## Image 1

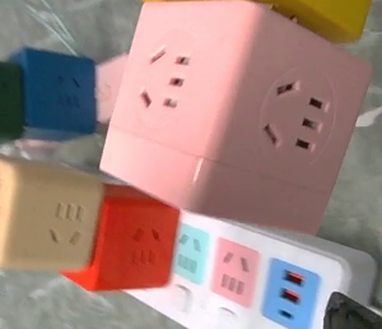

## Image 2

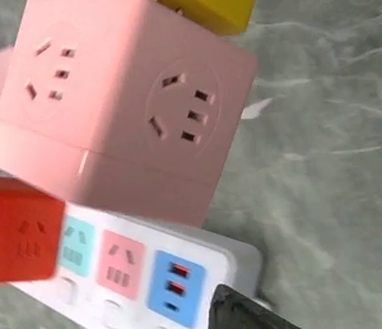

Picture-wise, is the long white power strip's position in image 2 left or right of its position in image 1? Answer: left
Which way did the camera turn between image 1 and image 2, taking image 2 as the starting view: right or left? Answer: left
